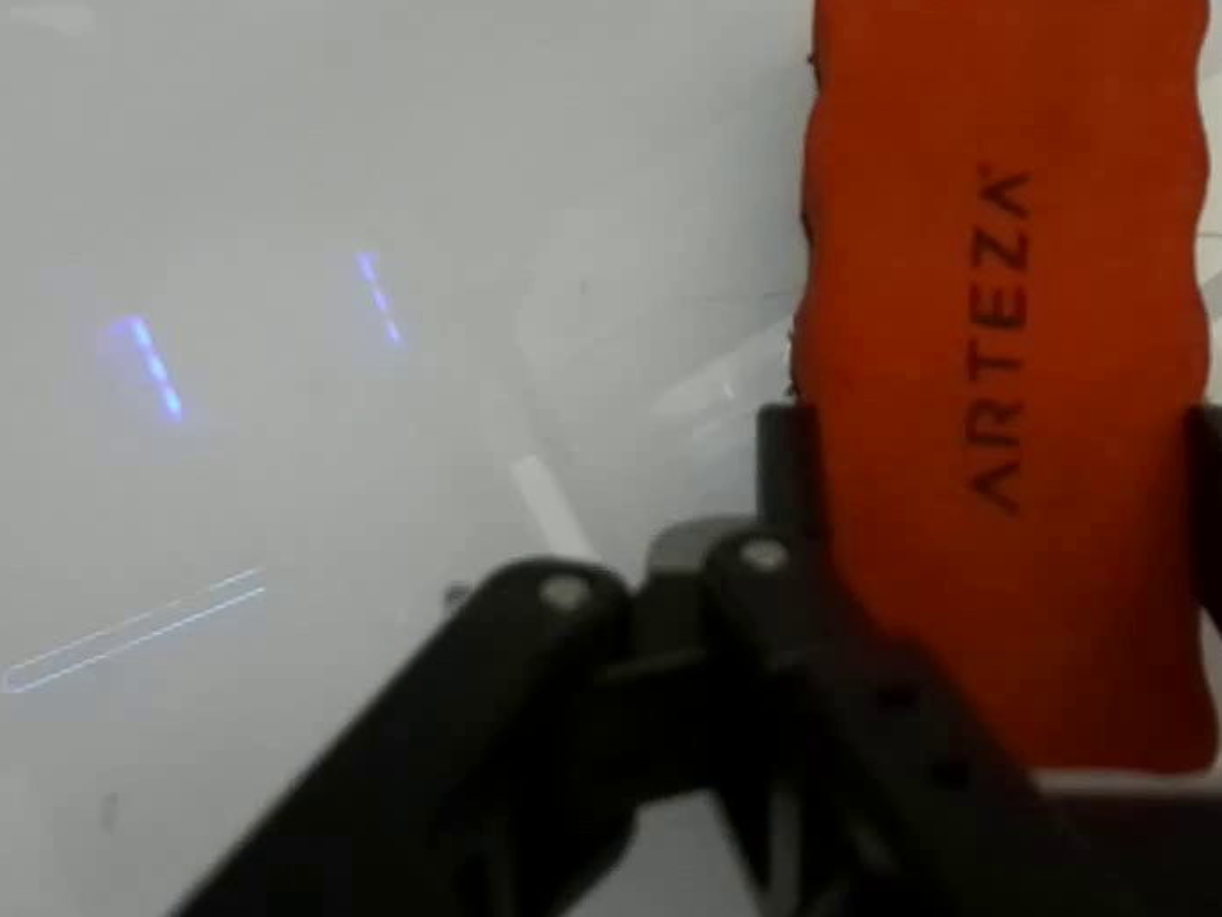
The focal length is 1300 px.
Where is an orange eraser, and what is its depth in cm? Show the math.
Location: (999, 361)
Edge pixels: (792, 360), (1206, 355)
Apparent span = √((1206 - 792)² + (360 - 355)²) = 414 px
Real span ≈ 5.3 cm
Depth = focal length × real span / apparent span = 1300 × 5.3 / 414 = 16.6 cm
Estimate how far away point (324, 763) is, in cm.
9.6
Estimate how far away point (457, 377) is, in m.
0.217
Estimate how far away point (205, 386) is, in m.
0.218
